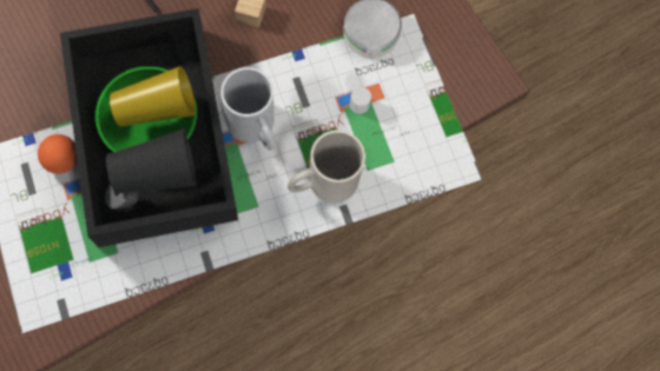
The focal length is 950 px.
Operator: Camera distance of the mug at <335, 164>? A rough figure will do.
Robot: About 4 feet from the camera.
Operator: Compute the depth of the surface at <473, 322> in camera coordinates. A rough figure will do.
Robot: Maybe 7 feet.
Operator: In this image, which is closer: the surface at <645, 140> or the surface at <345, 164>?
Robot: The surface at <345, 164>, it seems.
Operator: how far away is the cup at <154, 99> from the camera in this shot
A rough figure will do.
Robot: 4 feet.
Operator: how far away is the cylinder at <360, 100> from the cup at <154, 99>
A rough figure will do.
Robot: About 1 foot, straight-line.
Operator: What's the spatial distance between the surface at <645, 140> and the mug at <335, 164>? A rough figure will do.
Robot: 4 feet
